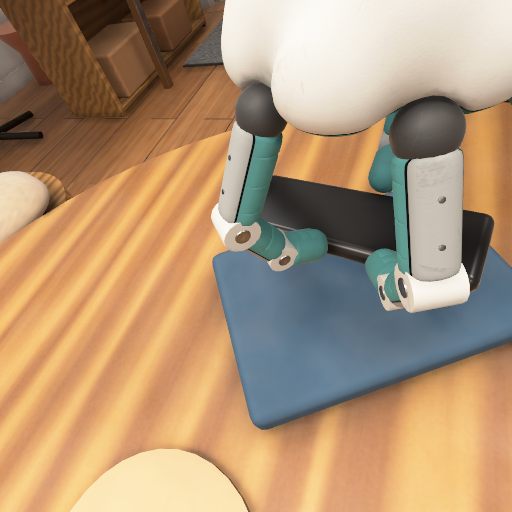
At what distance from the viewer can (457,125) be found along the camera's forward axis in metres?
0.09

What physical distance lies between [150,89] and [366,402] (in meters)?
1.90

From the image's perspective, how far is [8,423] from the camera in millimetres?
278

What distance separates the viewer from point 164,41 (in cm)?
183.7

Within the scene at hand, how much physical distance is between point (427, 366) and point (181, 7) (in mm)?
2250

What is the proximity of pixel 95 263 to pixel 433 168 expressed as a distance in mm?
355

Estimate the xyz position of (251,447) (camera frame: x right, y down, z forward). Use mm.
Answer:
(-3, 129, 230)

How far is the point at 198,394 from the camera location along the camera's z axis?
0.26 metres

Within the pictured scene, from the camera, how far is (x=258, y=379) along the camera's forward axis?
23.0cm

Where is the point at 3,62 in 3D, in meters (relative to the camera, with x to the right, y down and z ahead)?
(-1.527, -1.170, 2.061)

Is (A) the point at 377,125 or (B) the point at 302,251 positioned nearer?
(B) the point at 302,251

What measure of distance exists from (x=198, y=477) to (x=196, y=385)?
0.06 metres

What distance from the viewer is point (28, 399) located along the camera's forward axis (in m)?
0.29

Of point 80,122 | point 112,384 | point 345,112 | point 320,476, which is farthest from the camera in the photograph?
point 80,122

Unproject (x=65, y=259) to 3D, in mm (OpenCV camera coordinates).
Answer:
(-213, 4, 381)

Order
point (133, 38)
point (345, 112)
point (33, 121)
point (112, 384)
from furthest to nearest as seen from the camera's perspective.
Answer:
point (33, 121), point (133, 38), point (112, 384), point (345, 112)

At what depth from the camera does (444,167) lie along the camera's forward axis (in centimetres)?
9.2

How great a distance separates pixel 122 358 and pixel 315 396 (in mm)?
169

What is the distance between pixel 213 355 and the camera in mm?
276

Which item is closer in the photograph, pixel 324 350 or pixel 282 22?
pixel 282 22

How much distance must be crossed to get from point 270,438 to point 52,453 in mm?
167

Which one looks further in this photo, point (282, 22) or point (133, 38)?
point (133, 38)

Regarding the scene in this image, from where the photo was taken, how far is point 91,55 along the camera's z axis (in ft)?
4.64
